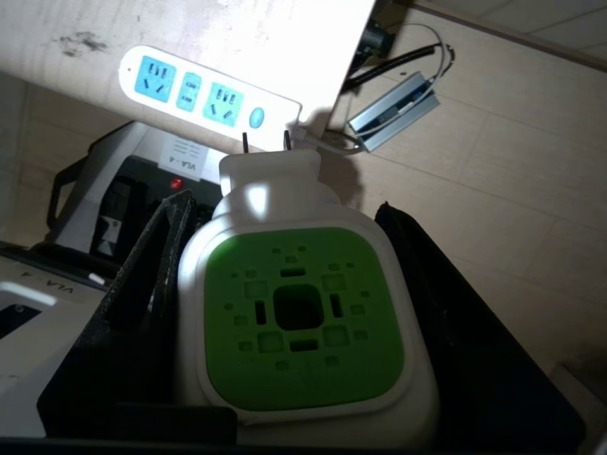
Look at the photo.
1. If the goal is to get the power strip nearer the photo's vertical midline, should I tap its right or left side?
Left.
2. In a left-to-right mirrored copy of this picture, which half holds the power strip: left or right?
Right.
